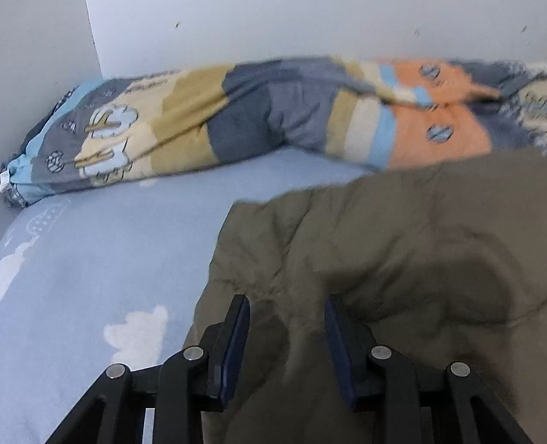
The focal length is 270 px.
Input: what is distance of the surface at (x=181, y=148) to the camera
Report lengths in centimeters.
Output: 38.0
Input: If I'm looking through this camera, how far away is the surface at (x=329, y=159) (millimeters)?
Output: 402
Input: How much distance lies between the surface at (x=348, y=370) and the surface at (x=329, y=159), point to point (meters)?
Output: 0.367
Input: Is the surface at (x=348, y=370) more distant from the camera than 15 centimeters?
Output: No
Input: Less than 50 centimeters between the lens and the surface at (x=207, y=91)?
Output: Yes
